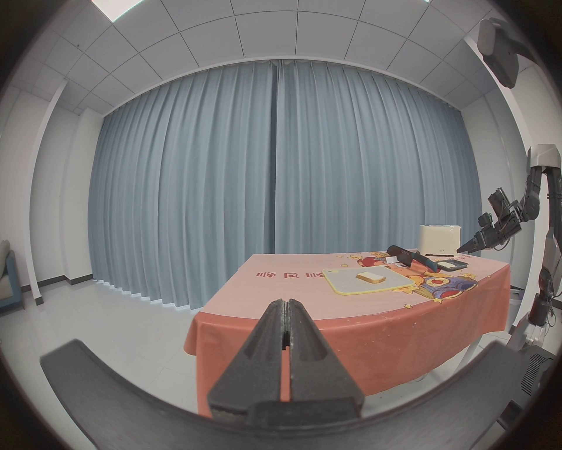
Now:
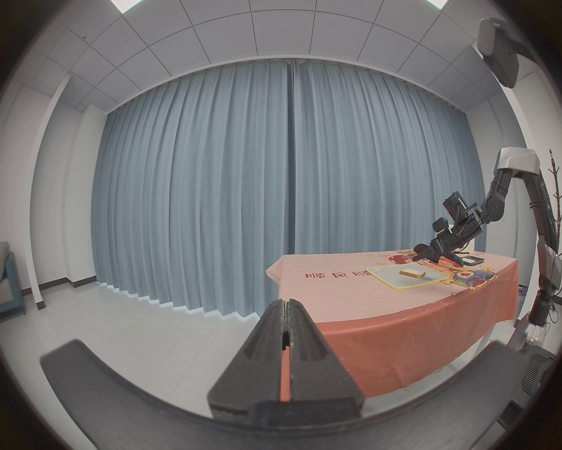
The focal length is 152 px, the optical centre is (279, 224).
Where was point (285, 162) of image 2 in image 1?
[266, 163]
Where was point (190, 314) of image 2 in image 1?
[178, 311]
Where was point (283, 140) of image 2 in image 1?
[265, 141]
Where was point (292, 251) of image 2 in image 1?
[272, 251]
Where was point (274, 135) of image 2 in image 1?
[257, 136]
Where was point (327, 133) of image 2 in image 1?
[310, 133]
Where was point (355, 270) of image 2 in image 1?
[311, 271]
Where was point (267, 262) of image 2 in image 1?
hidden
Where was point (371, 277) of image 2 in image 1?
[324, 279]
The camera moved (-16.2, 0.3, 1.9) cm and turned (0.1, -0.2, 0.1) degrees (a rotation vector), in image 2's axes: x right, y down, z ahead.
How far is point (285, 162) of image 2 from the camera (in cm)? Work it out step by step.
Same point in image 1: (266, 163)
Lens distortion: small
Without the rotation = (266, 163) rotated by (-0.1, 0.2, -0.1) degrees = (266, 163)
Disparity in x = 266 - 285 = -19 px
Pixels from centre = 266 - 279 = -13 px
Depth = (focal length * move right - pixels from centre * move ahead) / disparity = (152 * (-16.2) - (-13) * 1.9) / (-19) = (-2462.4 - (-24.7)) / (-19) = -2437.7 / (-19) = 128.3 cm
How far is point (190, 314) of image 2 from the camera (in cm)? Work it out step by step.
Same point in image 1: (178, 311)
Lens distortion: too large to triangulate
Estimated depth: about 125.8 cm
